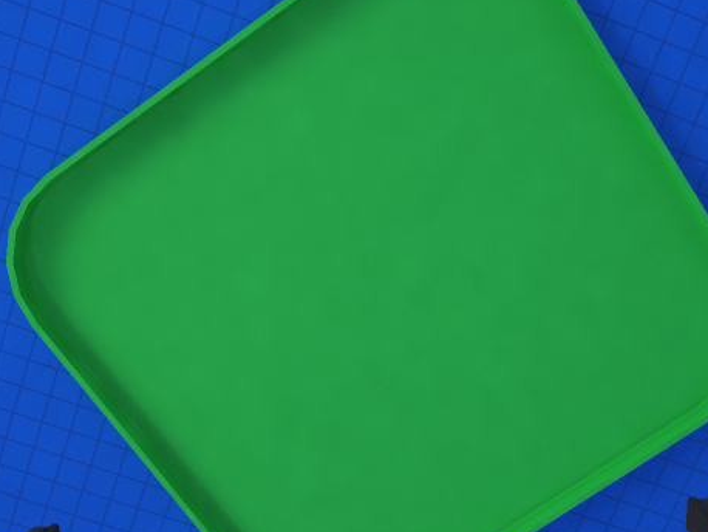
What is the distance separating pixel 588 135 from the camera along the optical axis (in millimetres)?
262

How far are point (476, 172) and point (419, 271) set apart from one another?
4.4 cm

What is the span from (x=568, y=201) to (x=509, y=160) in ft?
0.09

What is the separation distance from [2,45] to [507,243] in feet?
0.66

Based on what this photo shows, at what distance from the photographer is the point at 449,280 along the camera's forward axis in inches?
10.78

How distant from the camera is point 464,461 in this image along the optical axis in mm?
288

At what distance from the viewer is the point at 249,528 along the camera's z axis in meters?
0.30

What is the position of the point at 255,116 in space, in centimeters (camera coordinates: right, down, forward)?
(-3.6, -5.6, 26.4)

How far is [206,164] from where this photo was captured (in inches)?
10.54

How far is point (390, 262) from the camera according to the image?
0.896 ft

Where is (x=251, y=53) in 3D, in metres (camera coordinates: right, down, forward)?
(-0.037, -0.078, 0.259)

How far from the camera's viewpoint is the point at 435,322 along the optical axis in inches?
10.92

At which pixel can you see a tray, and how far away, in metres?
(388, 274), 0.274 metres

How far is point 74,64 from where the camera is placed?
26.5cm
